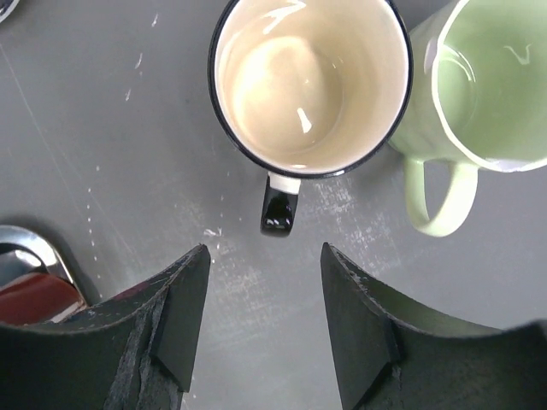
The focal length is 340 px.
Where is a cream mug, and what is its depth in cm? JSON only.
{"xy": [308, 85], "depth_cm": 22.0}
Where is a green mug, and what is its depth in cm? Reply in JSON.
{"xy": [486, 77], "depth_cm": 21.8}
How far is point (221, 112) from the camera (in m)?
0.142
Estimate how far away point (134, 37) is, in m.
0.213
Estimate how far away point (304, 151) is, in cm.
22.3
